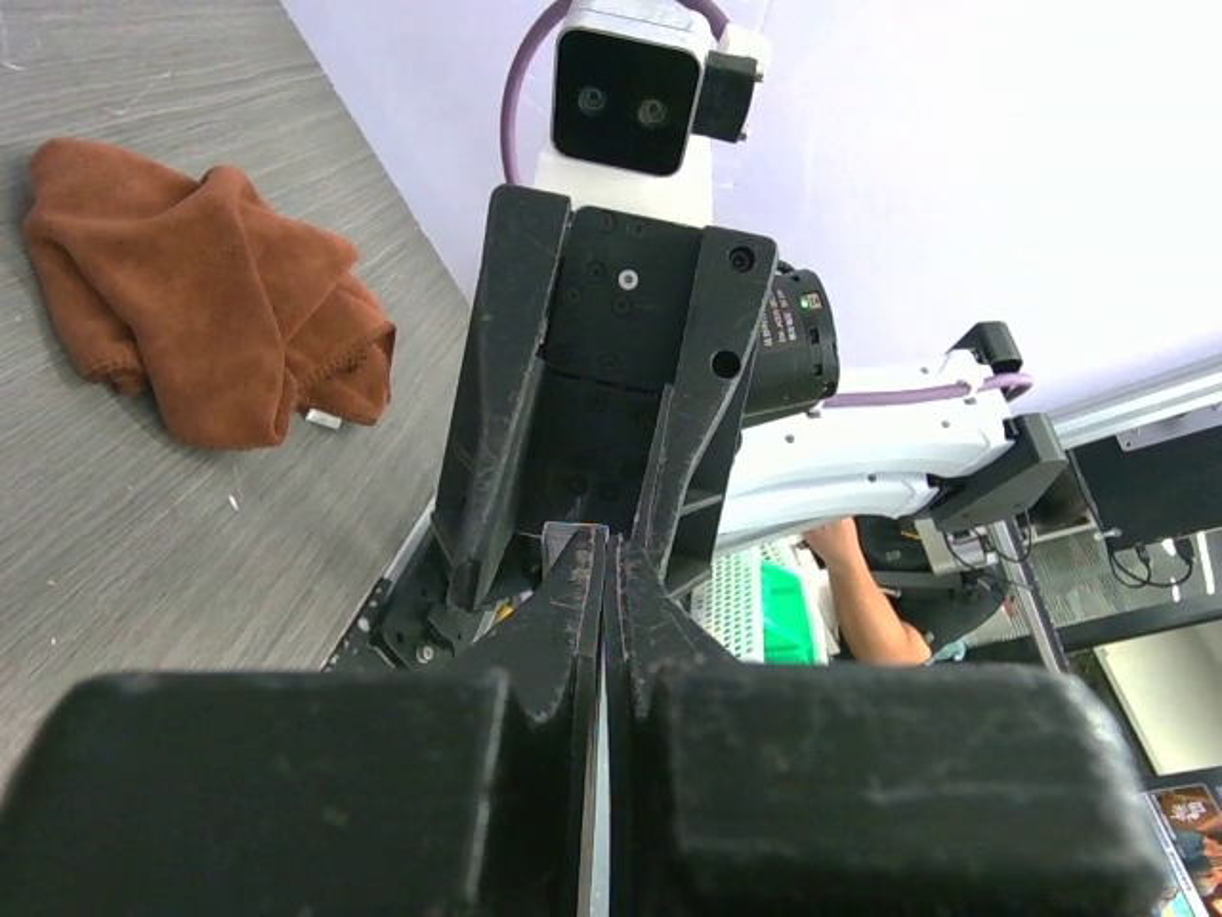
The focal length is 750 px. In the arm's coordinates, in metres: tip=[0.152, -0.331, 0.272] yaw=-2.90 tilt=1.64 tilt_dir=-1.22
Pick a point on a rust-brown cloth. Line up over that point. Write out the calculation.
Rust-brown cloth: pixel (184, 291)
Spot straight below the gripper: left of the image
Offset right in the image ~ -0.043 m (as if seen from straight overhead; perspective puts the point's pixel right of the landing spot)
Offset up in the image ~ 0.217 m
Image right, in the arm's axes = (cos(yaw), sin(yaw)) = (cos(-2.90), sin(-2.90)) = (-0.971, -0.239)
Image up, in the arm's axes = (-sin(yaw), cos(yaw)) = (0.239, -0.971)
Move = offset right * image right + offset up * image up = -0.043 * (-0.971, -0.239) + 0.217 * (0.239, -0.971) = (0.094, -0.200) m
Goal = tip + move = (0.152, -0.331) + (0.094, -0.200) = (0.246, -0.531) m
Distance to move = sqrt(0.094**2 + (-0.200)**2) = 0.221 m
Lined up to begin with (within 0.02 m)? 0.221 >= 0.02, so no
